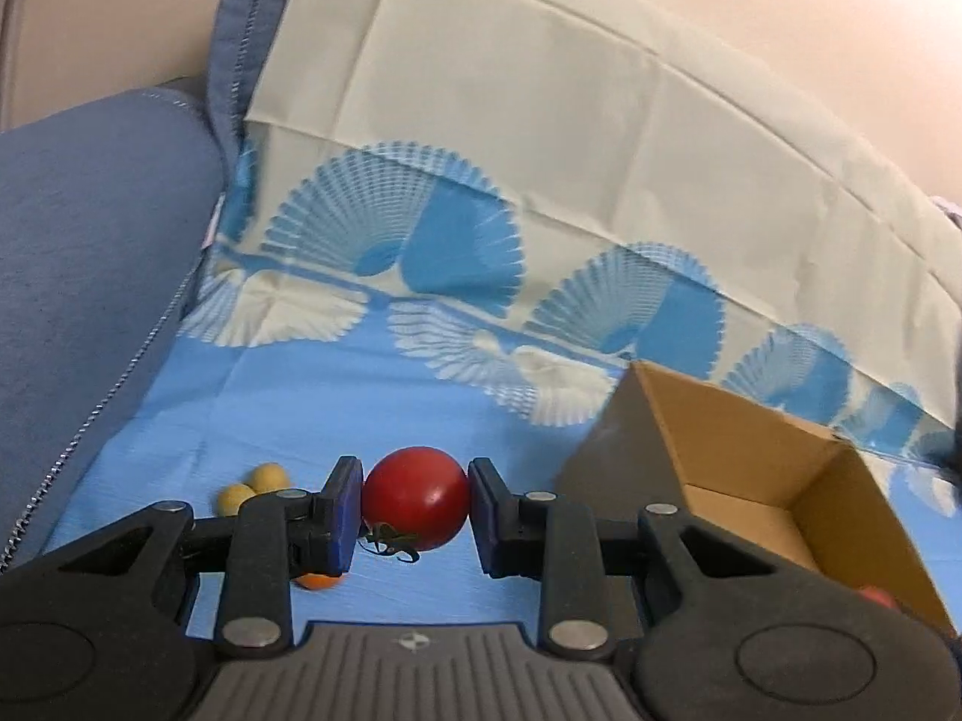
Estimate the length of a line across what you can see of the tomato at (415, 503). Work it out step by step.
Physical size ~ 2.9 cm
Opposite edges: (415, 447), (415, 550)
Size in pixels = 550 - 447 = 103 px
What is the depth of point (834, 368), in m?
0.68
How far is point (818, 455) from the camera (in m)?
0.44
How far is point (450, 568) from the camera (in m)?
0.36
